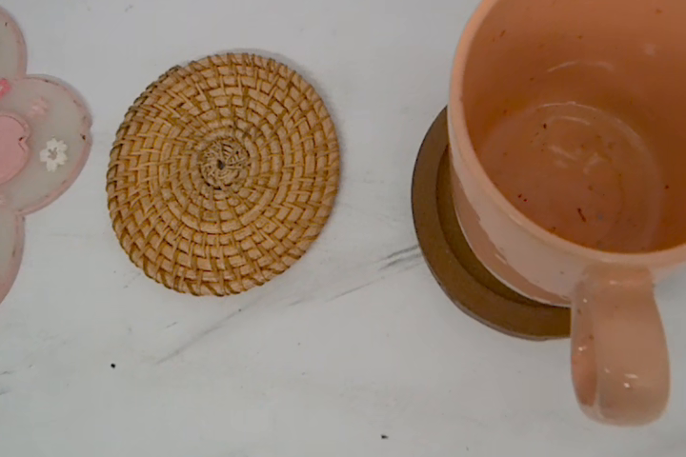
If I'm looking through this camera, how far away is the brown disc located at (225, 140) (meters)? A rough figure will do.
0.29
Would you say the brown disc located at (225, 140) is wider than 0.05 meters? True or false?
True.
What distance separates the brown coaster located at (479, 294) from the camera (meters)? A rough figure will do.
0.25
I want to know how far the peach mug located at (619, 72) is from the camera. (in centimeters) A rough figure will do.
23
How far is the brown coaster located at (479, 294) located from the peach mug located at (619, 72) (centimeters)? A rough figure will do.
9
